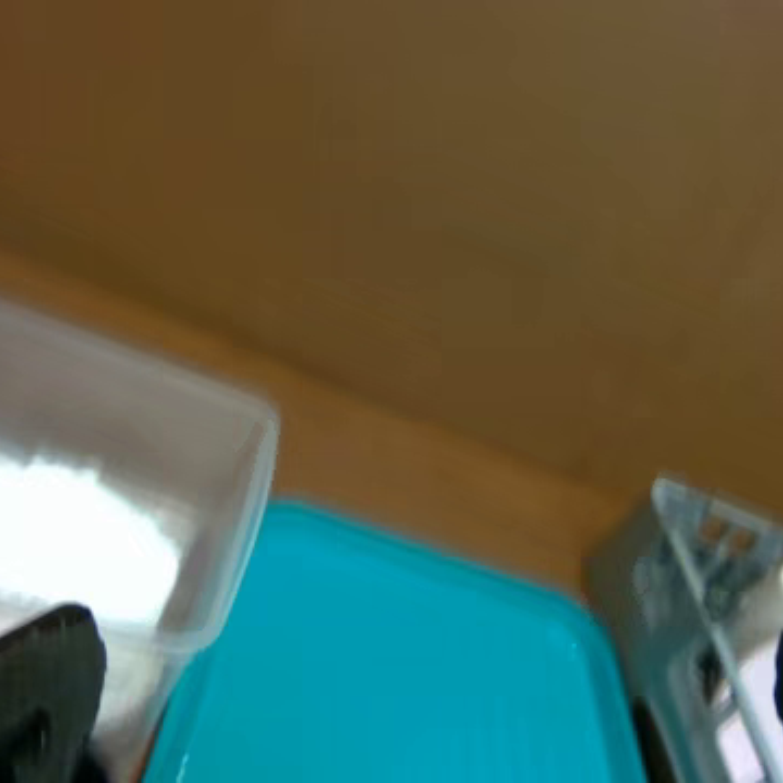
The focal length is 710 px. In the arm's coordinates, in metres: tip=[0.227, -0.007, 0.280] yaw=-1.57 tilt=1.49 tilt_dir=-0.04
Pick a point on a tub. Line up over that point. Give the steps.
Tub: pixel (75, 438)
Going straight down, the gripper lands: below the picture
Offset right in the picture: about -0.125 m
Offset up in the picture: about 0.294 m
Picture right, in the arm's axes = (cos(yaw), sin(yaw)) = (cos(-1.57), sin(-1.57)) = (0.001, -1.000)
Picture up, in the arm's axes = (-sin(yaw), cos(yaw)) = (1.000, 0.001)
Move = offset right * picture right + offset up * picture up = -0.125 * (0.001, -1.000) + 0.294 * (1.000, 0.001) = (0.294, 0.125) m
Goal = tip + move = (0.227, -0.007) + (0.294, 0.125) = (0.521, 0.118) m
Distance to move = sqrt(0.294^2 + 0.125^2) = 0.319 m
Lined up before moving (within 0.02 m)? 0.319 >= 0.02, so no
